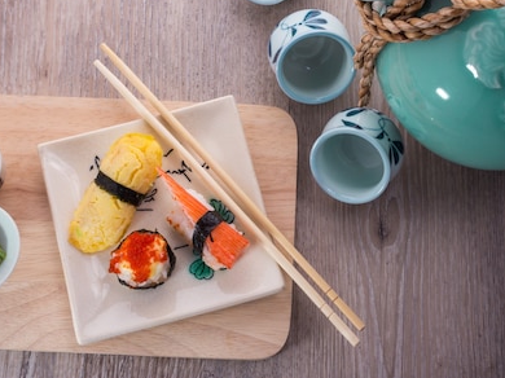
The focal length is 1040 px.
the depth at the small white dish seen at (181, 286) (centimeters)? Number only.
62.6
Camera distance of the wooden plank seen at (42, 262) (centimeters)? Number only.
63.3
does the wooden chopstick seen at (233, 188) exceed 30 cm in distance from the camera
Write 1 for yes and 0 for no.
1
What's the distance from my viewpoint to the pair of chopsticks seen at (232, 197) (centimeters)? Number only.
63.4
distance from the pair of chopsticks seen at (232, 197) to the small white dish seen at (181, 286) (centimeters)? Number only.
6.2
